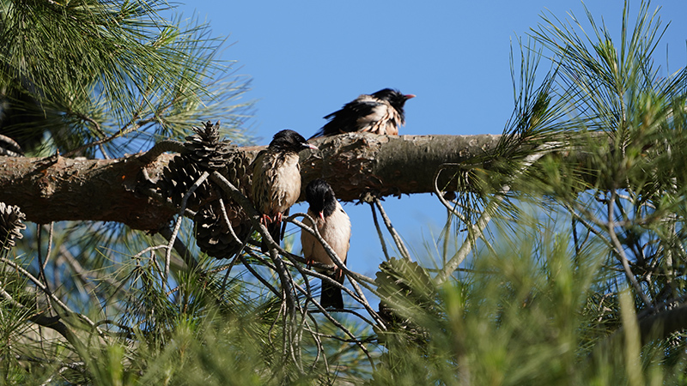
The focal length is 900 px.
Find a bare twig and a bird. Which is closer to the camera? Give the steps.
Bare twig: at (179, 218), depth ~ 111.5 cm
Bird: at (330, 233), depth ~ 151.1 cm
Comparison: 111.5 < 151.1
Closer: bare twig
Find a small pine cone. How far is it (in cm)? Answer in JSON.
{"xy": [220, 228], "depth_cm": 130.0}
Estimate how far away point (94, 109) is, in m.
1.769
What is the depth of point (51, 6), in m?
1.274
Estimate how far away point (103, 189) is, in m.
1.449
